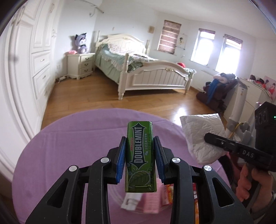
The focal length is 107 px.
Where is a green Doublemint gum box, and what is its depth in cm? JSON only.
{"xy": [141, 155], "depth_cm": 10.4}
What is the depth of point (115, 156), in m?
0.09
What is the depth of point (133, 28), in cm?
268.2
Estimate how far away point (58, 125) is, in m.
0.23
